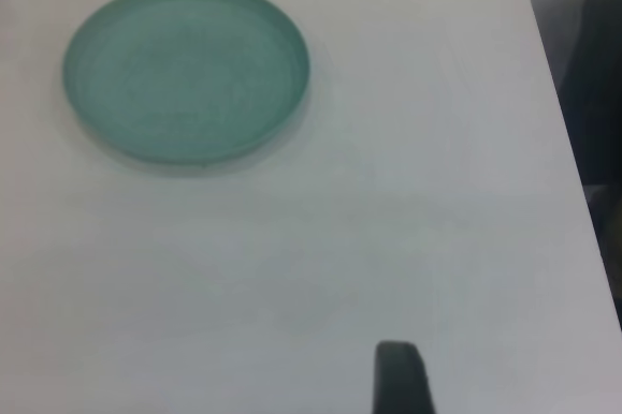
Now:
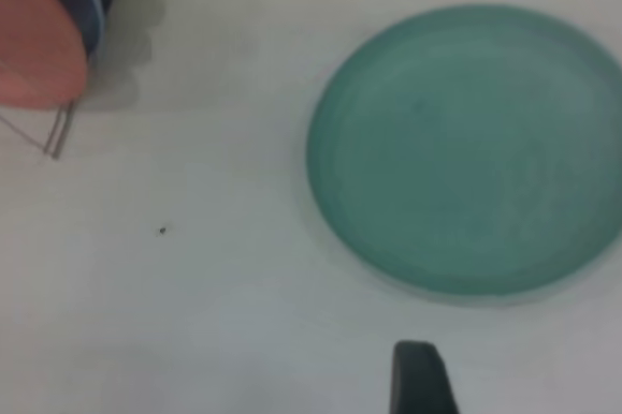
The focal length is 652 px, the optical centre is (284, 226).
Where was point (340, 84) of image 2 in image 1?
[97, 37]
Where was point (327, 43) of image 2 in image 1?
[84, 15]
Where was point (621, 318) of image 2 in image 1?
[309, 172]
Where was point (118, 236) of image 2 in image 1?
out of view
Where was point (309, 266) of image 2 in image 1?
[81, 165]
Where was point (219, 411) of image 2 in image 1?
[7, 275]
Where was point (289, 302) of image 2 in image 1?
[65, 191]
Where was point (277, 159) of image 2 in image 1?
[47, 93]
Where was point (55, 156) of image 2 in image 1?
out of view
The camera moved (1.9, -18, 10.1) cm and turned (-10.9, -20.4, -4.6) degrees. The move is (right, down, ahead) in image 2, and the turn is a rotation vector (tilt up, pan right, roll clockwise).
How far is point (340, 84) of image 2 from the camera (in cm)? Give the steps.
Match in image 1: (97, 37)
Lens distortion: small
Corrected for the turn = (97, 37) rotated by (10.9, 20.4, 4.6) degrees = (351, -105)
Parallax in y = -105 − 84 = -189 px
Pixels from centre = -105 − 226 = -331 px
Depth = (focal length × move down − pixels from centre × move ahead) / parallax = (652 × (-18) − (-331) × 10.1) / (-189) = (-11736 − (-3343.1)) / (-189) = -8392.9 / (-189) = 44.4 cm
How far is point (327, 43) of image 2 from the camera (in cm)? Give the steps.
Match in image 1: (84, 15)
Lens distortion: small
Corrected for the turn = (84, 15) rotated by (10.9, 20.4, 4.6) degrees = (339, -129)
Parallax in y = -129 − 43 = -172 px
Pixels from centre = -129 − 226 = -355 px
Depth = (focal length × move down − pixels from centre × move ahead) / parallax = (652 × (-18) − (-355) × 10.1) / (-172) = (-11736 − (-3585.5)) / (-172) = -8150.5 / (-172) = 47.4 cm
